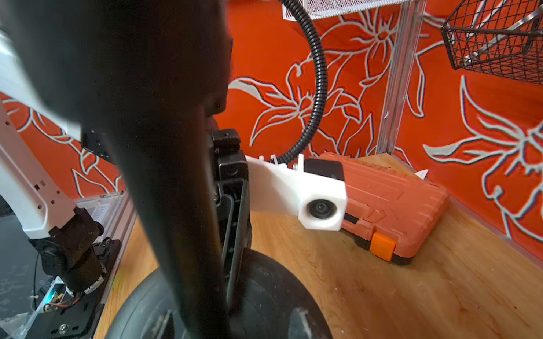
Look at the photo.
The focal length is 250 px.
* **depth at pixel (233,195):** 17.0 cm.
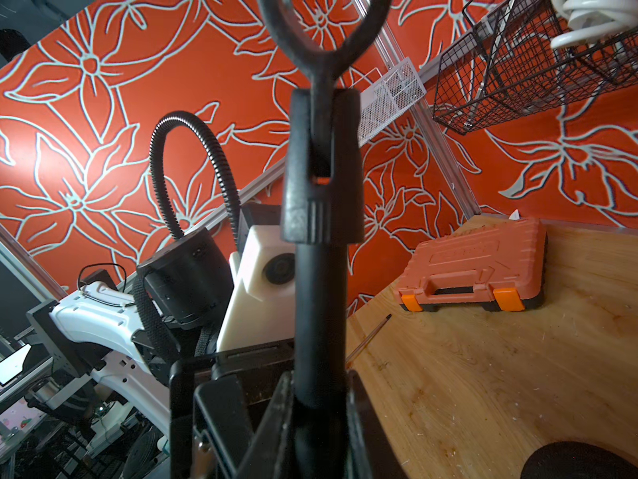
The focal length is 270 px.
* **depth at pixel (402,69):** 58.7 cm.
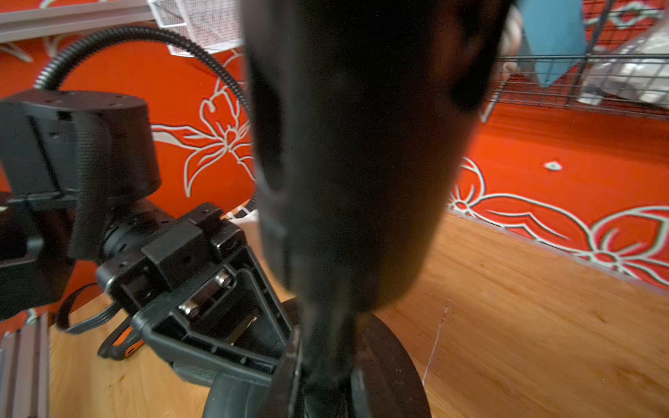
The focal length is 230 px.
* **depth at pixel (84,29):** 38.6 cm.
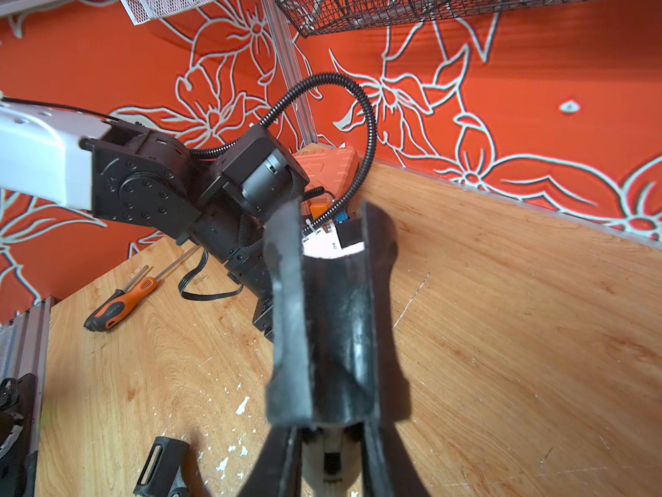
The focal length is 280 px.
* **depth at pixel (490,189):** 50.8 cm.
